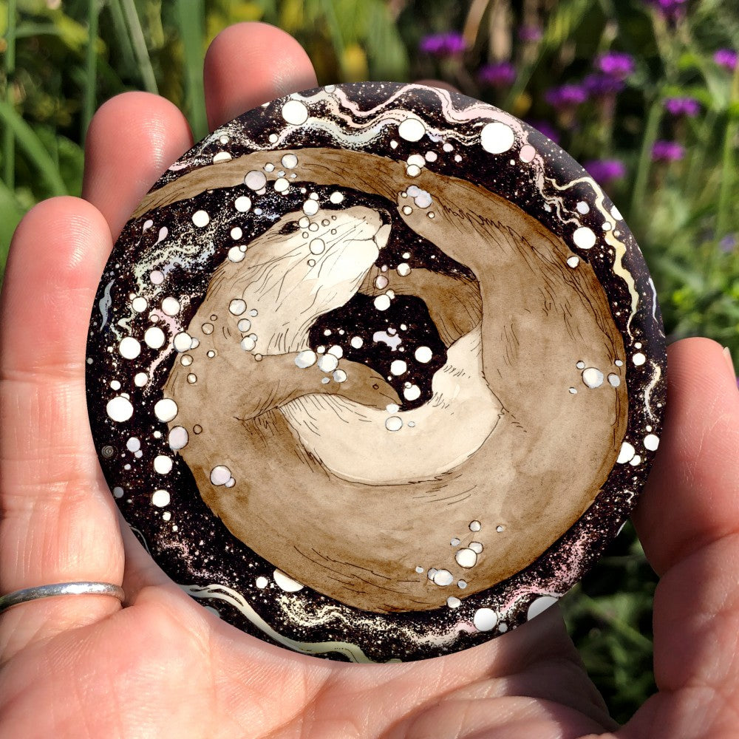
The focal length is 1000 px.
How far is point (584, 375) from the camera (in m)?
0.159
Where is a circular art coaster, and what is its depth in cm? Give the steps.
Location: (375, 371)
Endpoints: (122, 508), (627, 233)
Apparent span = √((627 − 122)² + (508 − 233)²) = 575 px
True span ≈ 9.3 cm
Depth = focal length × true span ÷ apparent span = 1000 × 9.3 ÷ 575 = 16.2 cm
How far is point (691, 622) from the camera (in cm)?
14.5
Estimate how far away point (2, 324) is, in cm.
17.0
